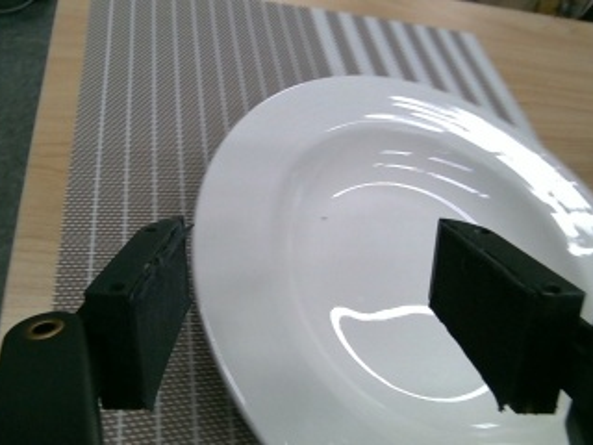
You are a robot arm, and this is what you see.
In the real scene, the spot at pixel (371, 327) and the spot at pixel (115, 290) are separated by 0.134 m, point to point.
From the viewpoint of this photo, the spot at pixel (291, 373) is 0.129 m away.
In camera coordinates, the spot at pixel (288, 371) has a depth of 0.129 m.
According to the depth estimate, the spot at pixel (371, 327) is 0.179 m from the camera.
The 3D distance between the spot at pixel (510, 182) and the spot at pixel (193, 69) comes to 0.186 m.
